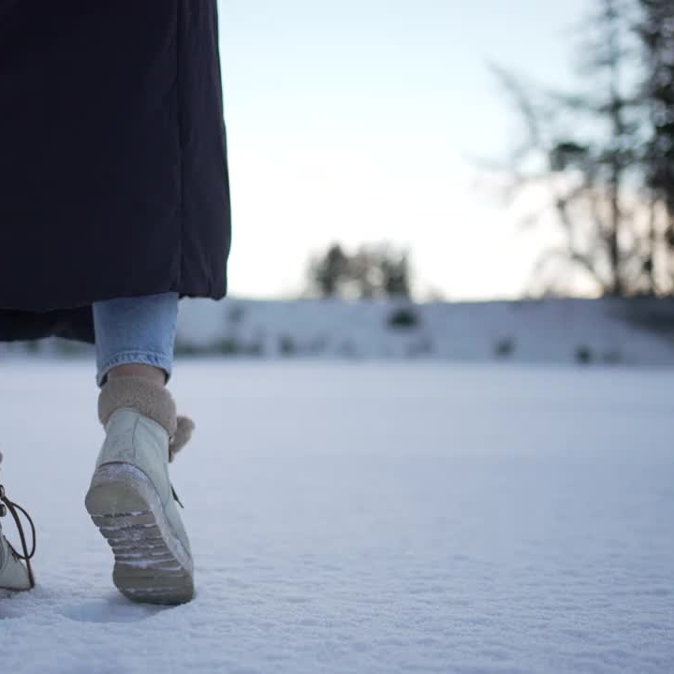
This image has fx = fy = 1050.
What is the direct line distance between the boot sole near (139, 536) and pixel (100, 239)?
A: 0.38 m
B: 0.25 m
C: 0.56 m
Answer: A: 0.38 m
does the camera sit more than 2.9 m from the fur-lined boot cuff near (147, 406)
A: Yes
B: No
Answer: B: No
Estimate the distance that separates the fur-lined boot cuff near (147, 406) and the cream winter boot near (141, 491).
A: 0.28 m
B: 0.07 m
C: 0.14 m
D: 0.57 m
Answer: C: 0.14 m
Is the camera more than 0.77 m away from the boot sole near (139, 536)?
A: Yes
B: No
Answer: A: Yes
How far apart are pixel (193, 140) and pixel (52, 144) in real space, point to point?
A: 0.41 m
B: 0.19 m
Answer: B: 0.19 m
